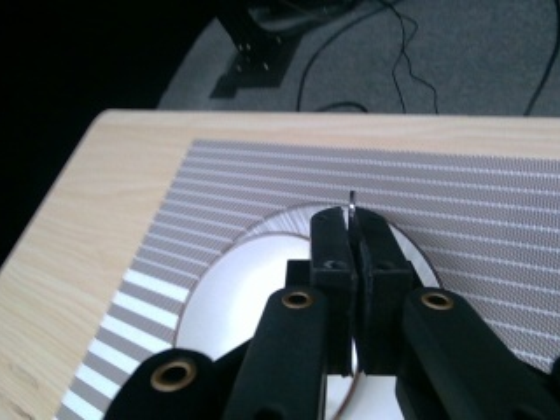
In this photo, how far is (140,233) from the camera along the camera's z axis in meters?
0.40

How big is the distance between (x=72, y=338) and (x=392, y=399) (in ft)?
1.00

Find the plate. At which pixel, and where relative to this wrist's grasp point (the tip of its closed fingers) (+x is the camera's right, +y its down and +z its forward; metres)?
[224, 298], offset (-0.050, 0.048, 0.128)

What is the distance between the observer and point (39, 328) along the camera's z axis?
40.3 cm

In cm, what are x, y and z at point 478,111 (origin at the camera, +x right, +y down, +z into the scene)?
(56.2, -28.0, 103.5)

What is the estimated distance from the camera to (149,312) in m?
0.34

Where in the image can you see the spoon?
[352, 205]

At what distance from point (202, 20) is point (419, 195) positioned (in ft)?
4.41

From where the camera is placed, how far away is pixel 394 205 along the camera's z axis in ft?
0.91

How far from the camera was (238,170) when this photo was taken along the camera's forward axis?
36.9 cm

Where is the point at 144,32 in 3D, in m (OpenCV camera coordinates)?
(-0.409, -0.540, 1.179)

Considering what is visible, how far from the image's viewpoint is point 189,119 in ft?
1.45

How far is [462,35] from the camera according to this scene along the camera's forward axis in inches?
46.16

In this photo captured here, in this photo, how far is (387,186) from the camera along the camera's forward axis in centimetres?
28.6

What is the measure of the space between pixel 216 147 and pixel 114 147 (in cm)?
16.7

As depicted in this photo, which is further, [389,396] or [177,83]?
[177,83]

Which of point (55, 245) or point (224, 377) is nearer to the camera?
point (224, 377)

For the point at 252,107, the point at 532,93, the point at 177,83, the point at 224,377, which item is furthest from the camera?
the point at 177,83

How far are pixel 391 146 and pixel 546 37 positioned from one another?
1.09m
